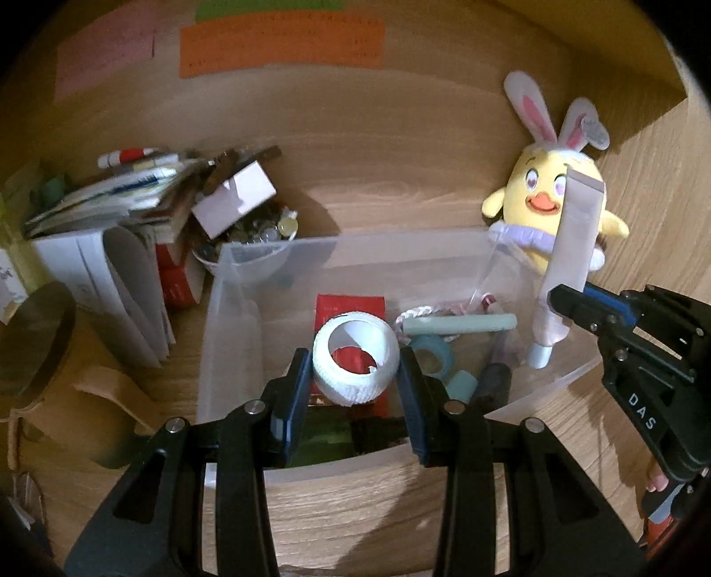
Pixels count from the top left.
width (the white tape roll) ... 3.6 cm
distance camera to the white tape roll ... 12.4 cm
